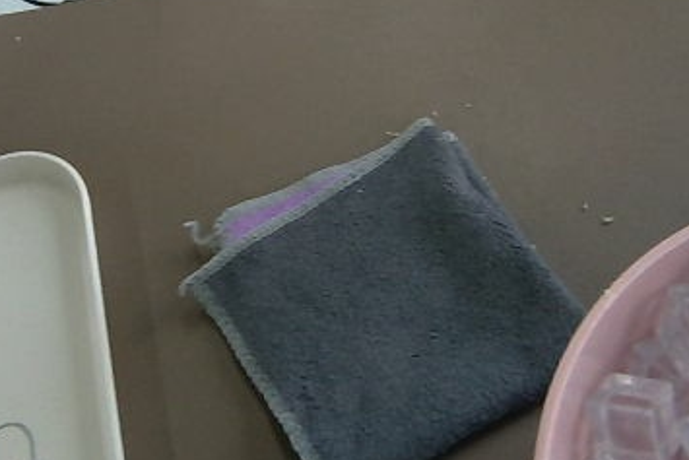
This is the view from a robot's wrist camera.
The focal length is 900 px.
The span of the grey cloth from edge to edge is 12 centimeters.
The camera is separated from the grey cloth by 36 centimeters.
